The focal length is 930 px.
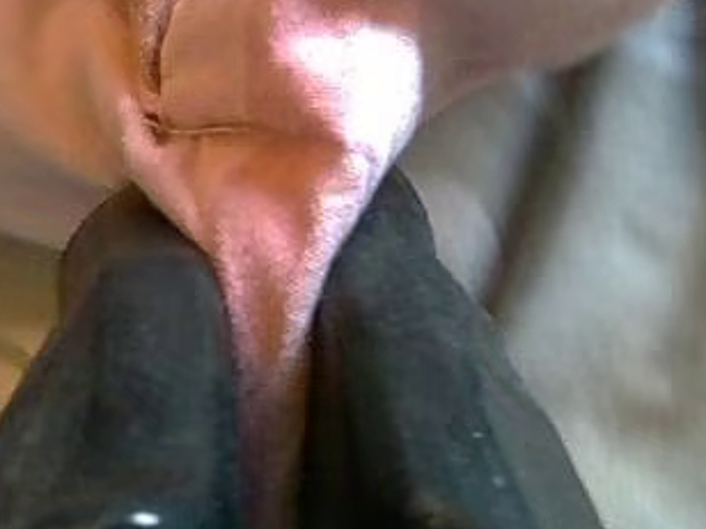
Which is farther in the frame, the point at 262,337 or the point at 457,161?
the point at 457,161

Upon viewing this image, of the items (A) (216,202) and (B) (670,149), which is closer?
(A) (216,202)

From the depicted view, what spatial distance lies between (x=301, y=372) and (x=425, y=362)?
1.1 cm

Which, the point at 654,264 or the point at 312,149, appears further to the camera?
the point at 654,264

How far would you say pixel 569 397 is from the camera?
120 millimetres

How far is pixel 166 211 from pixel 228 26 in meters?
0.017

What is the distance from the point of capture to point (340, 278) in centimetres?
7.0

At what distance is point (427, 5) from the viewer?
82mm

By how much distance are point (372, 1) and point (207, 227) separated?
0.025 m

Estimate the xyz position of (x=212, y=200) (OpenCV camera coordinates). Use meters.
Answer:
(-0.012, -0.005, 0.075)

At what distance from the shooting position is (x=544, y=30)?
0.095 metres

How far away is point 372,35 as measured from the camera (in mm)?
80

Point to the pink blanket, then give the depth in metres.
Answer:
(278, 35), 0.077 metres

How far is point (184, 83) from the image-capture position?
8.2 centimetres

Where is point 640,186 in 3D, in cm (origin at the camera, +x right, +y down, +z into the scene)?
(3.7, -1.0, 12.4)

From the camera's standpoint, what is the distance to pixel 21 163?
0.107 meters

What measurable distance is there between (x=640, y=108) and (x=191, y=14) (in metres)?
0.068

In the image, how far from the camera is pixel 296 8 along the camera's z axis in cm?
7.7
